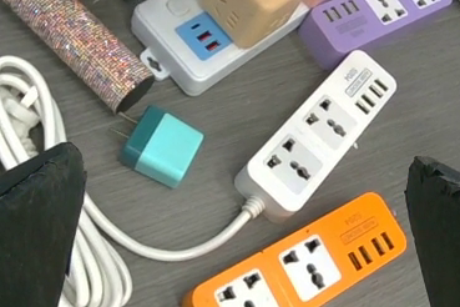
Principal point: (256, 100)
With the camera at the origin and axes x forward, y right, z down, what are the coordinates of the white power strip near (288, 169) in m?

[0.382, 0.022, 0.048]

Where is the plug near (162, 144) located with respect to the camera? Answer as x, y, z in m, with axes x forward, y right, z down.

[0.365, -0.064, 0.029]

